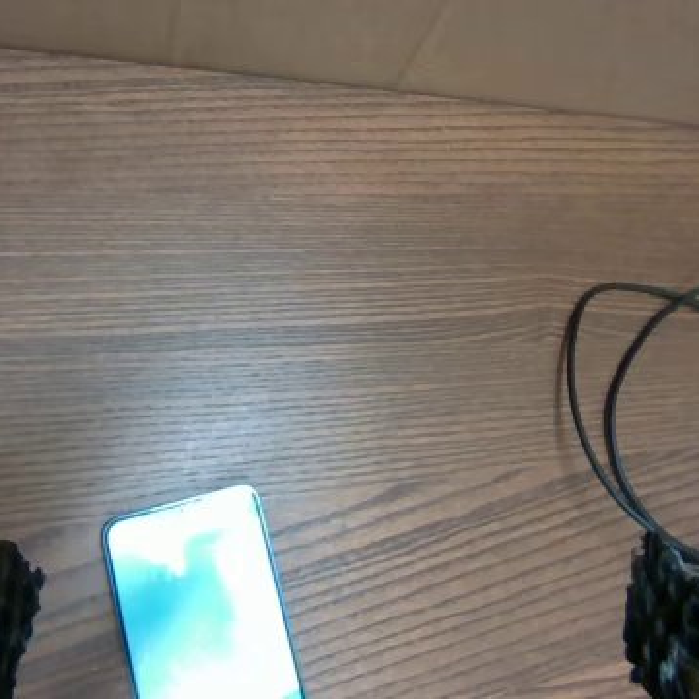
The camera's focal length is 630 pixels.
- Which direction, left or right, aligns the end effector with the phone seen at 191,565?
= left
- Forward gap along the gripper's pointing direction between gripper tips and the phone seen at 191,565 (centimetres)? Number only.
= 15.3
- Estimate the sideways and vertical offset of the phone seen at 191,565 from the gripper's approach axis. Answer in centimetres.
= left: 6.9 / down: 15.2
